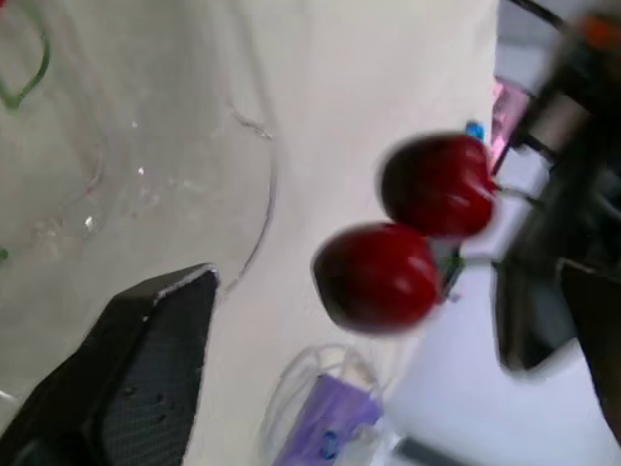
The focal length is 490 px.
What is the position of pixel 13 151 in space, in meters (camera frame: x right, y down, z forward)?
(-0.110, -0.030, 0.192)

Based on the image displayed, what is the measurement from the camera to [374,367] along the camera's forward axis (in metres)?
0.59

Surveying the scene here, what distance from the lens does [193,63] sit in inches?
9.95

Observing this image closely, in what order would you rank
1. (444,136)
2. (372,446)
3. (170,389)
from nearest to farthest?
(170,389) < (444,136) < (372,446)

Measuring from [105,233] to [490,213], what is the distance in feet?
0.58

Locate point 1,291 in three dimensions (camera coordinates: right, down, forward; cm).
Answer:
(-11.9, 2.3, 19.9)

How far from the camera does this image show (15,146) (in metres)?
0.19

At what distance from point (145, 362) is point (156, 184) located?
0.19 metres

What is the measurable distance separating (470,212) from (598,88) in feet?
0.18

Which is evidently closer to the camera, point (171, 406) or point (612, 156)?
point (171, 406)

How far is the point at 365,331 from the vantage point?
103 mm

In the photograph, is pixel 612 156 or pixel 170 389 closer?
pixel 170 389

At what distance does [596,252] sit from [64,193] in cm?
19.9

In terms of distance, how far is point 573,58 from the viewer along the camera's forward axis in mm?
126

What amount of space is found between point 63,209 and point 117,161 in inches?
1.23

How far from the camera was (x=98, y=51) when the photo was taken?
208 millimetres

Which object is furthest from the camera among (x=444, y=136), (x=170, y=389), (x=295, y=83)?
(x=295, y=83)

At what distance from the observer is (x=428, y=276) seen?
9.6cm

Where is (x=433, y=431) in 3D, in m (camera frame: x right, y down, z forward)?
(0.201, 0.323, 0.788)

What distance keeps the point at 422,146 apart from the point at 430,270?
0.03 metres

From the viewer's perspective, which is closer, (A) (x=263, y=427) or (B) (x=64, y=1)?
(B) (x=64, y=1)

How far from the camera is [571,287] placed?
92 millimetres

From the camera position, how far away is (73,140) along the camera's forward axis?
21.0 centimetres
